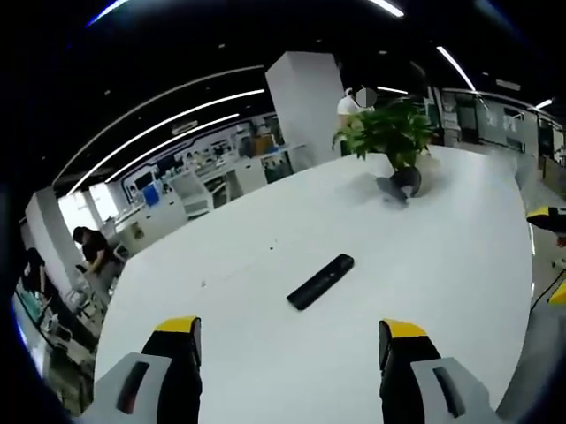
(1) Nearer to camera: pixel x=277, y=305, or pixel x=306, y=275?
Solution: Pixel x=277, y=305 is the nearer one.
(2) Pixel x=279, y=237 — depth?
Solution: Around 21 inches.
(3) State how much farther from the camera pixel x=299, y=126 is than pixel x=302, y=352.
Solution: Estimated 97 inches.
